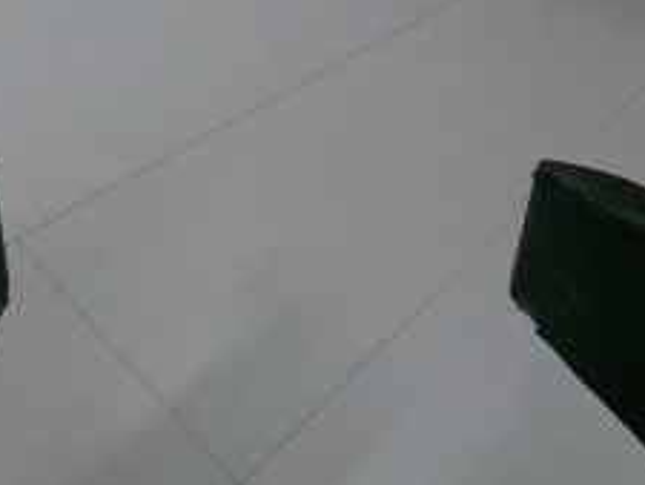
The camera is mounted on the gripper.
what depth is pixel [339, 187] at Close to 0.213 m.
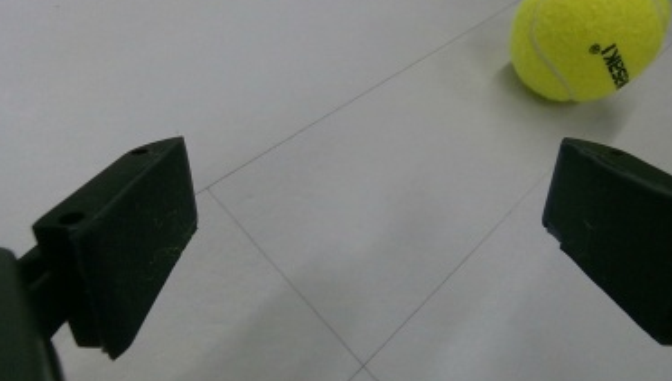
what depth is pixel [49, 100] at Close to 0.186 m.
